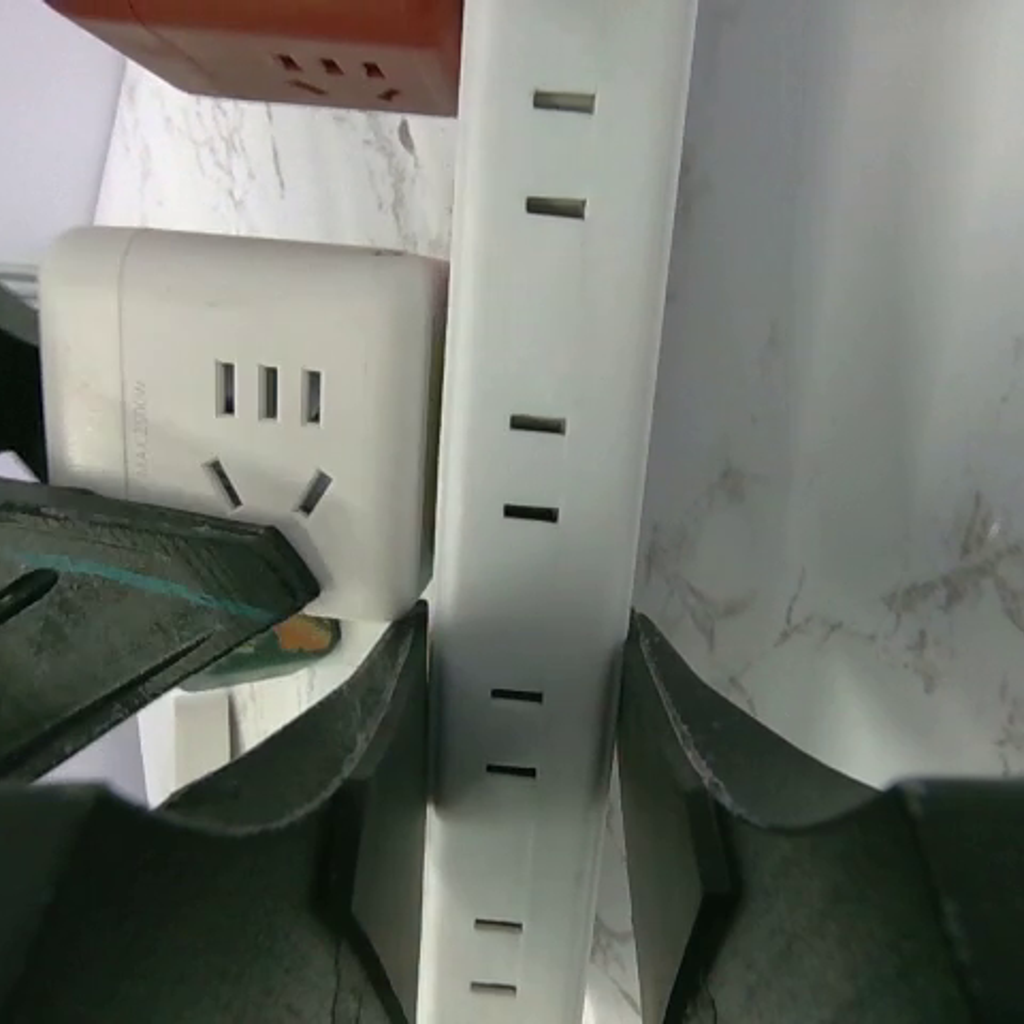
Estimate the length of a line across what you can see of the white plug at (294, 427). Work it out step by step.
Real span ≈ 5.6 cm
Opposite edges: (46, 413), (433, 436)
Span in the image = √((433 − 46)² + (436 − 413)²) = 388 px
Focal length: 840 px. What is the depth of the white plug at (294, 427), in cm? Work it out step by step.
Depth = focal length × real span ÷ span in the image = 840 × 5.6 ÷ 388 = 12.1 cm
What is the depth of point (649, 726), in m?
0.102
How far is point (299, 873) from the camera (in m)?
0.059
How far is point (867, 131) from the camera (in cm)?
13.5
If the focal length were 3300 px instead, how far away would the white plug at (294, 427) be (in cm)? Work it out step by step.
Depth = focal length × real span ÷ span in the image = 3300 × 5.6 ÷ 388 = 47.6 cm
